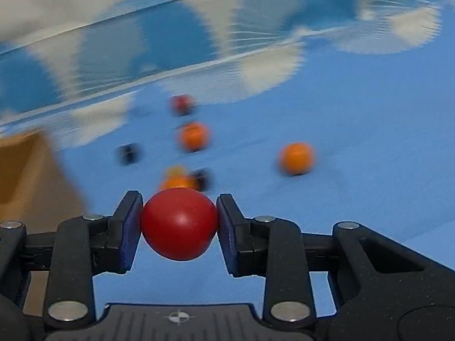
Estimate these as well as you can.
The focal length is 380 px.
Input: Which is longer, physically speaking: the red fruit at [179, 218] or the small round orange tangerine at [297, 155]?
Output: The small round orange tangerine
Input: Which way must the small round orange tangerine at [297, 155] move to be centred horizontally in the photo, right or left?
Output: Left
Input: Look at the red fruit at [179, 218]: is the small round orange tangerine at [297, 155] to its left or its right in the photo?
Output: Right
